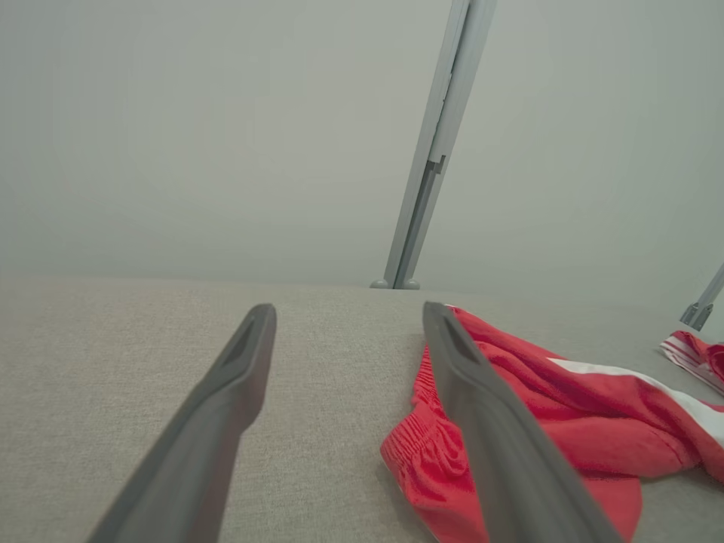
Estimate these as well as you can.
What is the depth value of the spot at pixel (x=291, y=280)? Use a full sentence.
Answer: Measured from the camera, the spot at pixel (x=291, y=280) is 72.1 cm away.
Estimate depth: the shorts at (x=550, y=407). Use a full sentence.
Answer: The distance from the camera to the shorts at (x=550, y=407) is 25.8 cm.
Distance from the spot at pixel (x=4, y=213) to the shorts at (x=550, y=407)? Use a full sentence.
Answer: Going straight from the shorts at (x=550, y=407) to the spot at pixel (x=4, y=213) covers 75.0 cm.
How long would a straight line from the spot at pixel (x=360, y=153) to the spot at pixel (x=662, y=451) be? Use a full sentence.
Answer: The estimated distance from the spot at pixel (x=662, y=451) to the spot at pixel (x=360, y=153) is 56.1 cm.
depth of the spot at pixel (x=360, y=153)
Use a full sentence.
Answer: The spot at pixel (x=360, y=153) has a depth from the camera of 64.6 cm.
i need the depth for the spot at pixel (x=301, y=359)
Use a full sentence.
Answer: From the viewpoint of this photo, the spot at pixel (x=301, y=359) is 28.8 cm away.
quick q: the spot at pixel (x=322, y=139) under 100 cm from the cam? True or false?
Answer: True
